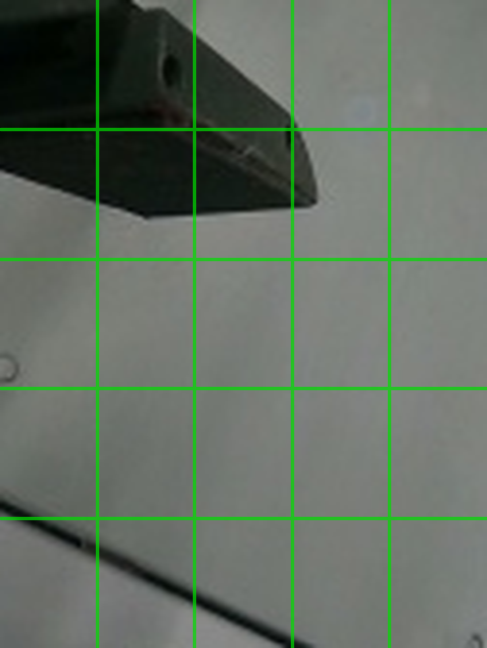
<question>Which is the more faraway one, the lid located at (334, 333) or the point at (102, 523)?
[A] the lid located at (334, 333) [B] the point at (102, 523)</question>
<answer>[A] the lid located at (334, 333)</answer>
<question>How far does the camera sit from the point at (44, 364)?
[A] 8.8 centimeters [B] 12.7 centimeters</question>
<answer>[B] 12.7 centimeters</answer>
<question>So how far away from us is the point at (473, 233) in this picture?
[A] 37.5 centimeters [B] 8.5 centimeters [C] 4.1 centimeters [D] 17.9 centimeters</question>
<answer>[D] 17.9 centimeters</answer>
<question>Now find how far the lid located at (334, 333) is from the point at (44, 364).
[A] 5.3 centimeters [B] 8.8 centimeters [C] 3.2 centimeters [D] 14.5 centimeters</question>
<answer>[A] 5.3 centimeters</answer>
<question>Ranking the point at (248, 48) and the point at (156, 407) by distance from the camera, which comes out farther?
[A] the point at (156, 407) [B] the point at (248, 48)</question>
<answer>[B] the point at (248, 48)</answer>
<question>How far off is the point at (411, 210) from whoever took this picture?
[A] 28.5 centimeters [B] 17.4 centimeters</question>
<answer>[B] 17.4 centimeters</answer>
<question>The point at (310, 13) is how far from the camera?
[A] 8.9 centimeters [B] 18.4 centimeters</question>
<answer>[B] 18.4 centimeters</answer>
